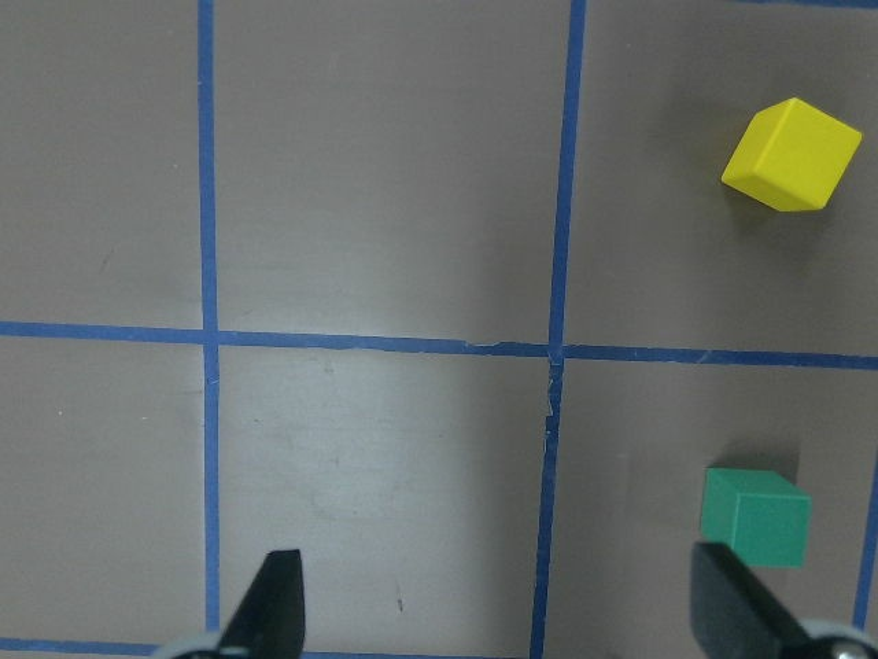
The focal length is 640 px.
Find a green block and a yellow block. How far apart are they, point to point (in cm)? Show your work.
Green block: pixel (755, 511), depth ≈ 41.1 cm
Yellow block: pixel (790, 158), depth ≈ 38.0 cm
Gap in the image plane ≈ 22.0 cm
Depth gap = 41.1 - 38.0 = 3.1 cm
Straight-line distance = sqrt(gap in the image plane^2 + depth gap^2) = sqrt(22.0^2 + 3.1^2) = 22.2 cm
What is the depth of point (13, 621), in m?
0.473
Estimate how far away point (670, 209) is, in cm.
43.3
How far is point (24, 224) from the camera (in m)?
0.432
